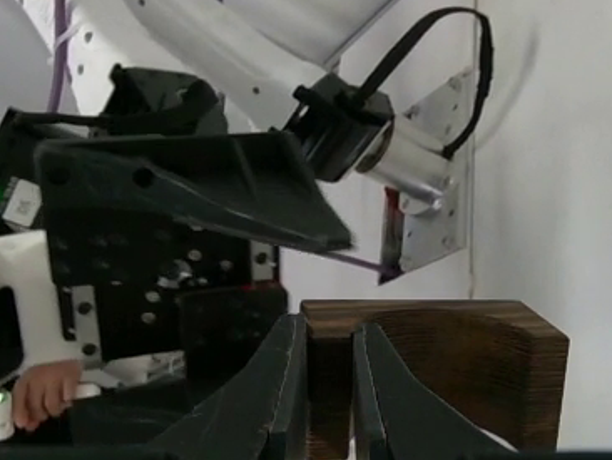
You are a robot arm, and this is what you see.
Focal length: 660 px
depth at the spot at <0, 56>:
111.9 cm
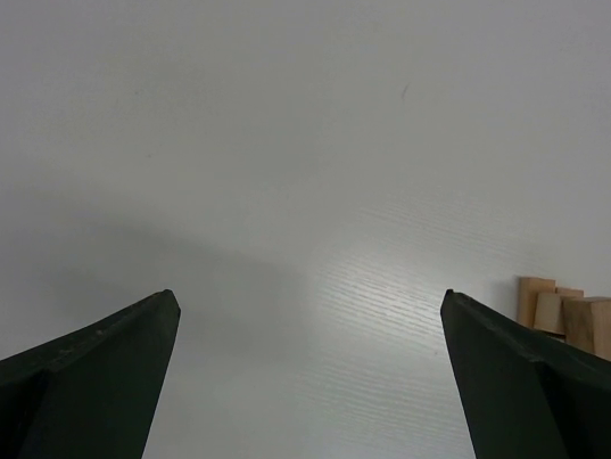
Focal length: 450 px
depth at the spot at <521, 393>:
8.5 cm
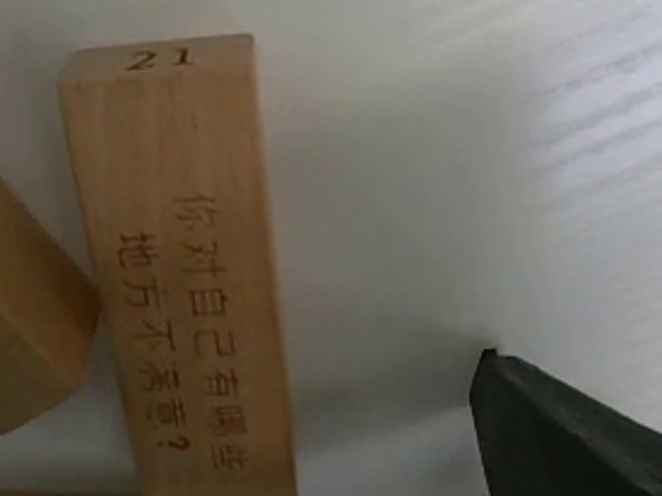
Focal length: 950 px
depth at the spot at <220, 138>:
11.8 cm
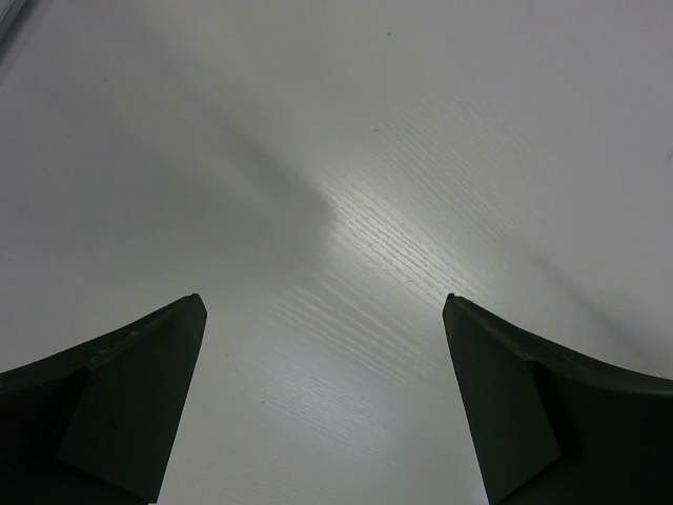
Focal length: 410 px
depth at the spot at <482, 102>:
23.9 cm
